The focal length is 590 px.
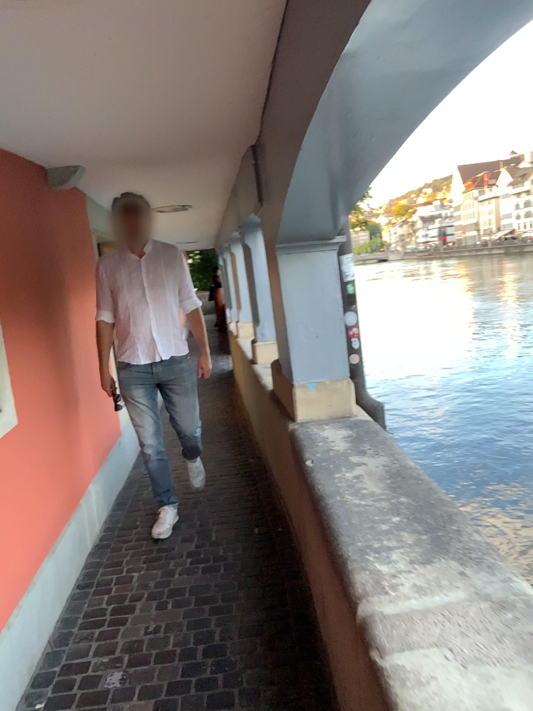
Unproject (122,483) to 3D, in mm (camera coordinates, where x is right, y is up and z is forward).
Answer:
(-1021, -967, 4215)

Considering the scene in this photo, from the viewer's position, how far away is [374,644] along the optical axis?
1.21m

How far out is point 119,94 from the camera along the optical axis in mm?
1869

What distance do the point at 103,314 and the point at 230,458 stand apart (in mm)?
1660

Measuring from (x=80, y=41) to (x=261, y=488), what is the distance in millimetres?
3017

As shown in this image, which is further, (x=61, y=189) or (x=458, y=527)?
(x=61, y=189)

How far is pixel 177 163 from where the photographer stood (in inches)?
129

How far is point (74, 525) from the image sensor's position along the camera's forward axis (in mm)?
2988

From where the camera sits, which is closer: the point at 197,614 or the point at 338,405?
the point at 197,614

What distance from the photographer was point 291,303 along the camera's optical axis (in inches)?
115

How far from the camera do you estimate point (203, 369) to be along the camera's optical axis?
3.62m

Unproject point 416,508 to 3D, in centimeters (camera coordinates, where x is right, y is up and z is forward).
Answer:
(46, -49, 180)

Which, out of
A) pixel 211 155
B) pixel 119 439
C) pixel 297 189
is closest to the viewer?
pixel 297 189

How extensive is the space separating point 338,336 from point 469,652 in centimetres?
191

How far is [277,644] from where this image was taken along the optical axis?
227cm

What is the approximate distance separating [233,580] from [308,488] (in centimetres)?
95

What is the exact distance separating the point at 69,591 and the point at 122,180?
2291mm

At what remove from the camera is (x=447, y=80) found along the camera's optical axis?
1137 millimetres

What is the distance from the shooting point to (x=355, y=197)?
206 cm

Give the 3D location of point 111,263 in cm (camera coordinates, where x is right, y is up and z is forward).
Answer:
(-90, 49, 344)

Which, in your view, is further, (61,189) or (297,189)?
(61,189)

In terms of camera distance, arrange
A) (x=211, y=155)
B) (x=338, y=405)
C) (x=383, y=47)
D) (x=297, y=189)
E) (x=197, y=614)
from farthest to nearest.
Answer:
(x=211, y=155), (x=338, y=405), (x=197, y=614), (x=297, y=189), (x=383, y=47)

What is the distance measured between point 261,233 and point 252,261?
183 cm
